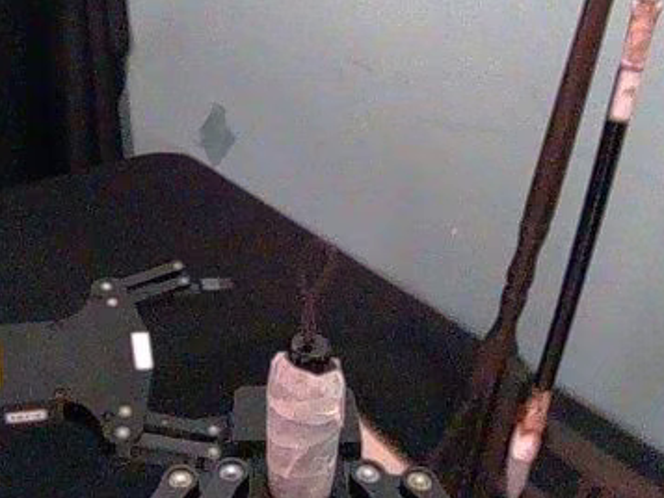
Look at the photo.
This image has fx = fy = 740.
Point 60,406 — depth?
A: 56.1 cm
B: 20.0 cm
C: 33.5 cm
C
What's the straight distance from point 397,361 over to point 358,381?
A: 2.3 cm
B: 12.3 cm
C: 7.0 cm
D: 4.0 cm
D
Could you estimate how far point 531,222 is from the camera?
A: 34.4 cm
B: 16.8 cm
A
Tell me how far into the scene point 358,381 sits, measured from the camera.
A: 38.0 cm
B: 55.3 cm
B
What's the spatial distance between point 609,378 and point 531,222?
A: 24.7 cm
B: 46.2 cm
A
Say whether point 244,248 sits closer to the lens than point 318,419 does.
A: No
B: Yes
A
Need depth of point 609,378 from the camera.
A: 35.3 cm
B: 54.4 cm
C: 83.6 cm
B
